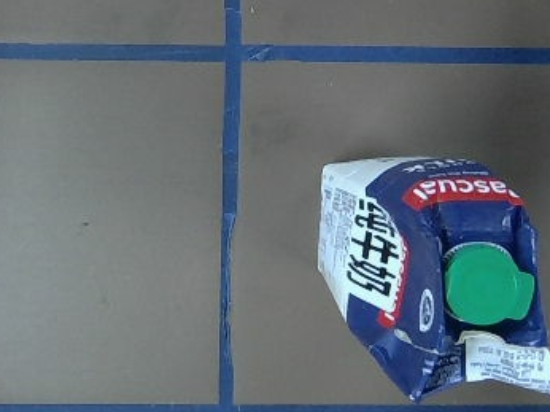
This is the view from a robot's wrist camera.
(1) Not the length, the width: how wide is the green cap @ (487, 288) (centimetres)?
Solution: Roughly 3.5 cm.
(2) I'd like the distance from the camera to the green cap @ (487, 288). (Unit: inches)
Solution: Roughly 11.4 in.
